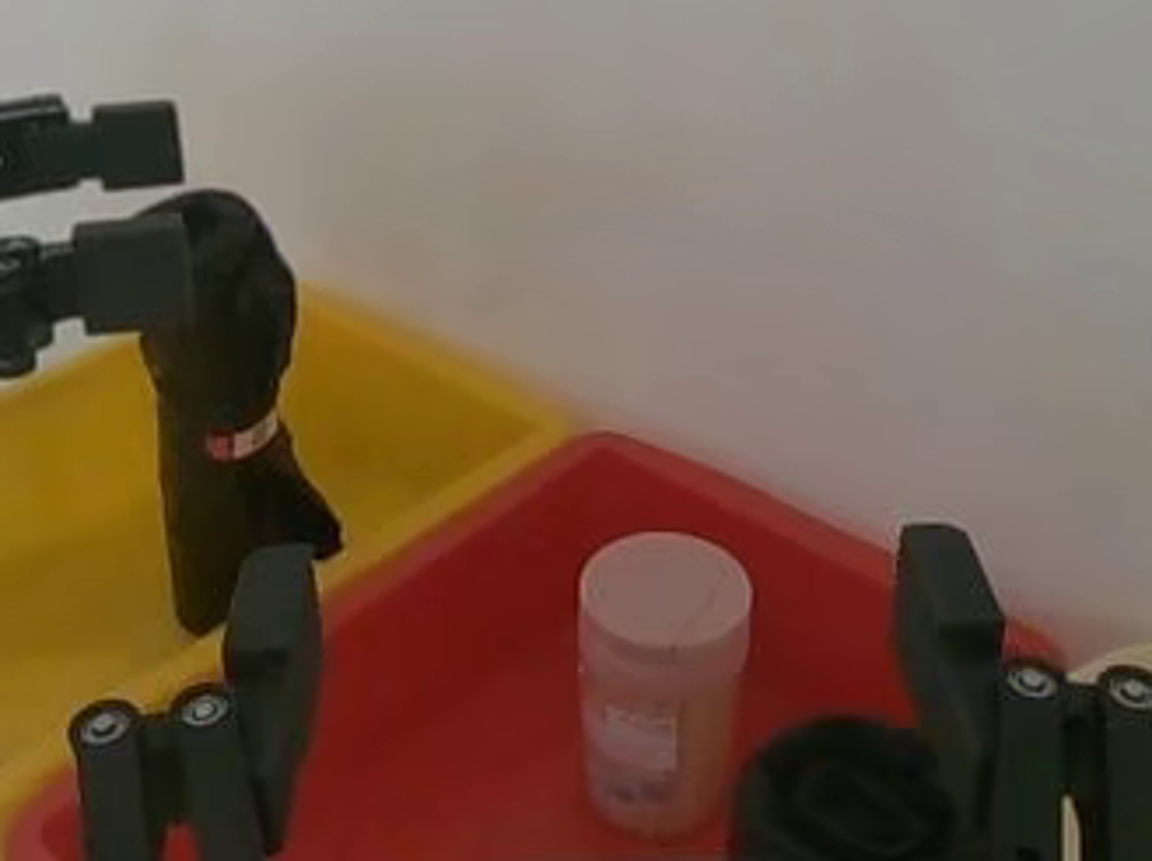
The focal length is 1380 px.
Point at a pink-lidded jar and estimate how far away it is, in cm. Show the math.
Location: (667, 596)
Endpoints: (665, 533), (665, 834)
Apparent size = 834 - 533 = 301 px
Actual size ≈ 8.9 cm
Distance = focal length * actual size / apparent size = 1380 * 8.9 / 301 = 40.8 cm
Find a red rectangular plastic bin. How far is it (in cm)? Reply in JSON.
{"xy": [449, 754], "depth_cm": 43.7}
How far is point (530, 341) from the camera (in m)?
0.525
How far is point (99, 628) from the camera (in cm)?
48.9
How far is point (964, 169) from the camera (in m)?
0.393
